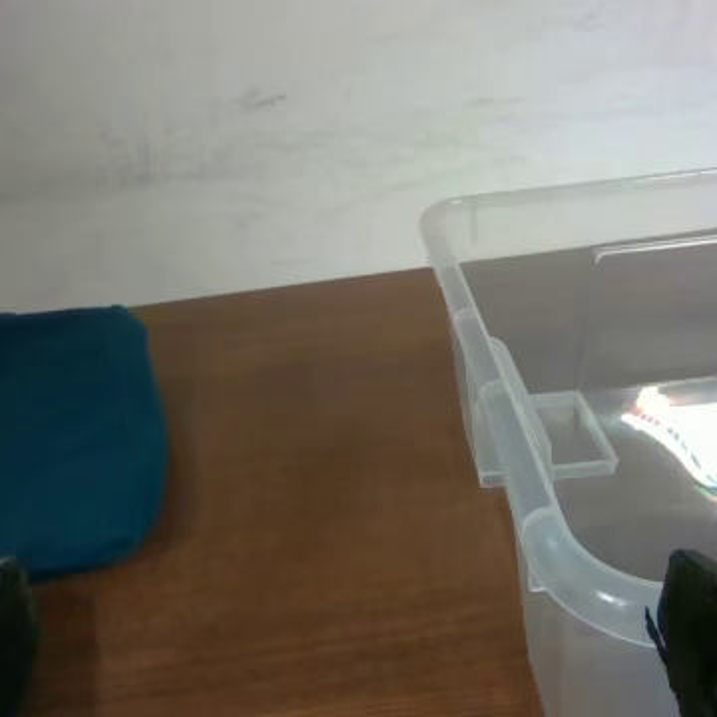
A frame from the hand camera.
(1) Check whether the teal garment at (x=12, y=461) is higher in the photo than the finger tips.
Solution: Yes.
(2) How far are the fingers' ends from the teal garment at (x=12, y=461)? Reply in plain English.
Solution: From the end effector fingertips to the teal garment at (x=12, y=461) it is 327 mm.
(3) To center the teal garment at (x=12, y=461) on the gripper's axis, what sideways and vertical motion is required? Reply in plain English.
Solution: To line the gripper up with the teal garment at (x=12, y=461) in its own frame, it should move 190 mm left and 137 mm down.
